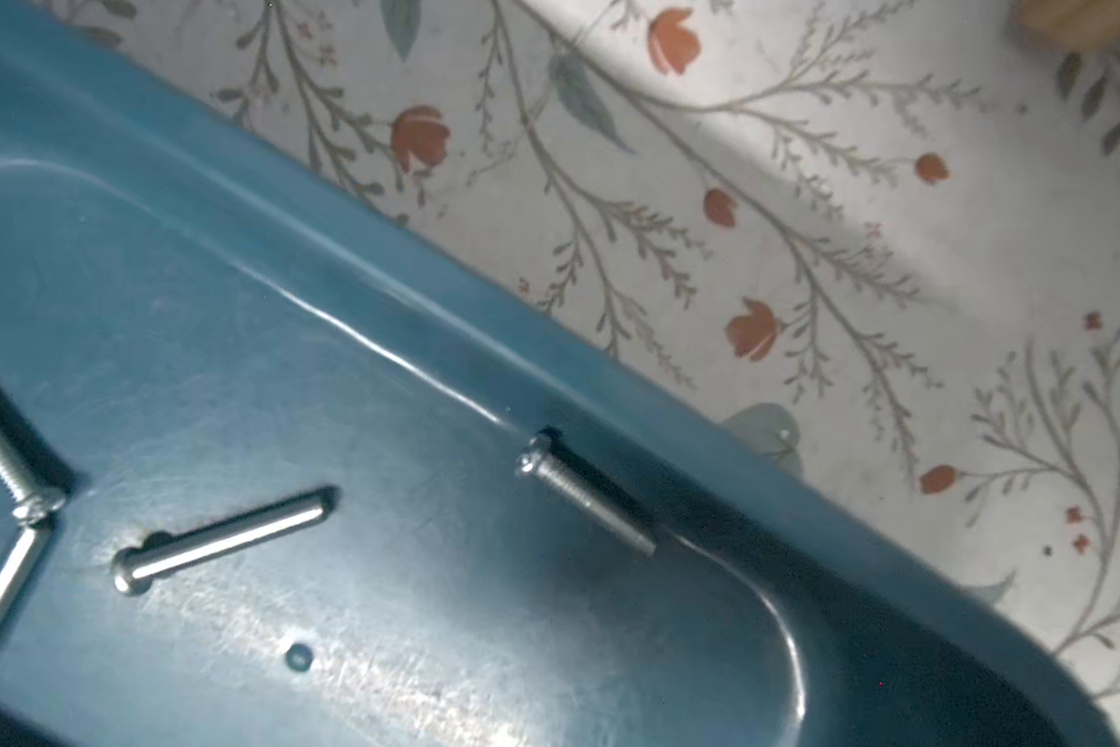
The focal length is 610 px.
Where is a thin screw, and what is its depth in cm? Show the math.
Position in the image: (559, 477)
Endpoints: (525, 449), (647, 531)
Span in the image = √((647 − 525)² + (531 − 449)²) = 147 px
Physical span ≈ 3.1 cm
Distance from the camera = focal length × physical span ÷ span in the image = 610 × 3.1 ÷ 147 = 12.9 cm
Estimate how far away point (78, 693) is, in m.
0.131
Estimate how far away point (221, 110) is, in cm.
12.0
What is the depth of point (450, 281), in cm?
6.7
